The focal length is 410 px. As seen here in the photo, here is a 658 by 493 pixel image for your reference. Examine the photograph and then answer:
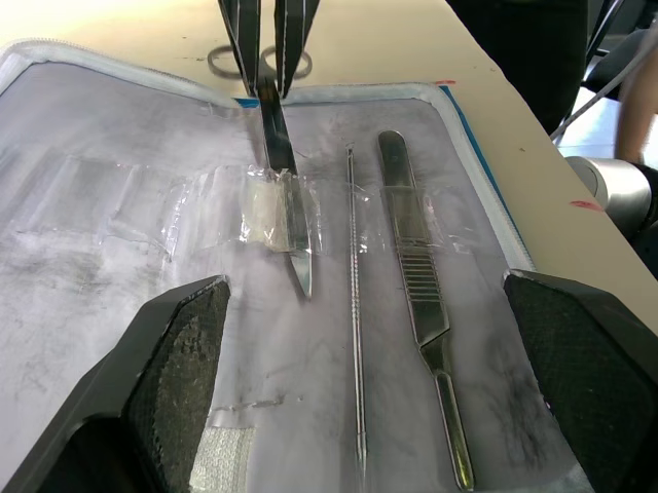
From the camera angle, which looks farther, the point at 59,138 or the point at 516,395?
the point at 59,138

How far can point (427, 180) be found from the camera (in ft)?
0.470

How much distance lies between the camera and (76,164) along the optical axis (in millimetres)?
139

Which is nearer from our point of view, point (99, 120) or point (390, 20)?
point (99, 120)

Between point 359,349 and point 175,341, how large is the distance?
0.148ft

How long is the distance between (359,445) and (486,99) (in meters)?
0.173

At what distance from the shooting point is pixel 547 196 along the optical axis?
0.476 ft

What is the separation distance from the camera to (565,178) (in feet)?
0.502

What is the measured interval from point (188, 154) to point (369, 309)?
91mm

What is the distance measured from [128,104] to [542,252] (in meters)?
0.165

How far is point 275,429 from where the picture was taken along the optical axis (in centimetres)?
8.4

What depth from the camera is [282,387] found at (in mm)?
90

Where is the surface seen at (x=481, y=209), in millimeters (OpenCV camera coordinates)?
(50, -12, 133)

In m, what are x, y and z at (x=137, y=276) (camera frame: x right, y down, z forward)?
(-0.050, 0.008, 0.106)

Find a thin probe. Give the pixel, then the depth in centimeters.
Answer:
(355,339), 10.0 centimeters

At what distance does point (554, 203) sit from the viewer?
0.467ft

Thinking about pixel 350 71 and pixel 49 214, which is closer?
pixel 49 214

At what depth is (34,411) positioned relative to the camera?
8.0cm
